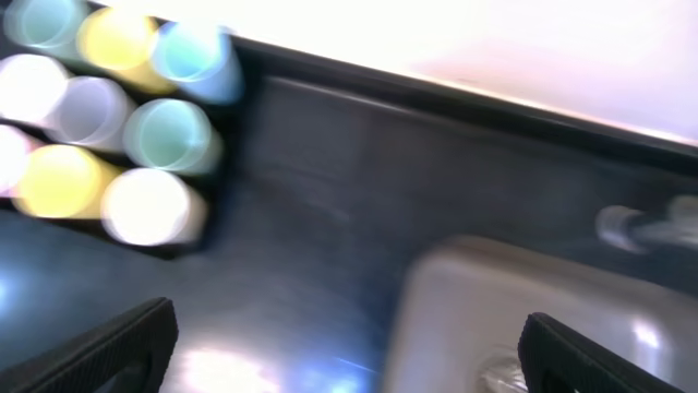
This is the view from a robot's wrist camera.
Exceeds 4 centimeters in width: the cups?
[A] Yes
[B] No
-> A
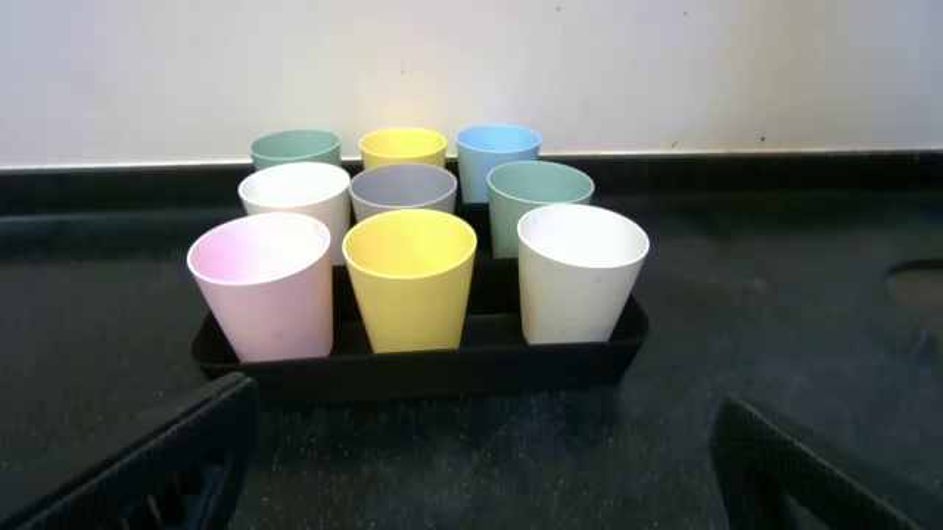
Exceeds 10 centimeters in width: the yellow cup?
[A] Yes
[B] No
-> B
